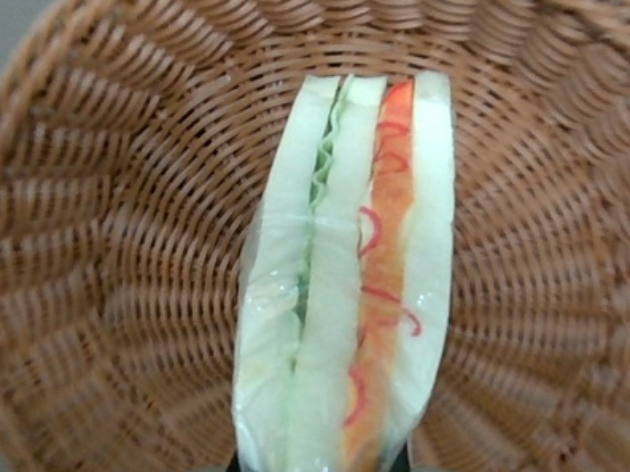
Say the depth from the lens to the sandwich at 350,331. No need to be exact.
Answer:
0.14 meters
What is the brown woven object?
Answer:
A wicker basket
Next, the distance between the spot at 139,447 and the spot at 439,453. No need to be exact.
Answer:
0.13 meters
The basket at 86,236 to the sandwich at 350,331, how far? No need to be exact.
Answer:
0.16 meters
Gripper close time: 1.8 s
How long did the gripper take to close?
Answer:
1.8 s
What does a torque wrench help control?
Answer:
How tightly a bolt is turned
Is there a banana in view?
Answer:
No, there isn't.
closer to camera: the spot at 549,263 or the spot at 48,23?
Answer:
The spot at 48,23
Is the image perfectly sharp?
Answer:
No, it's a little soft and grainy.
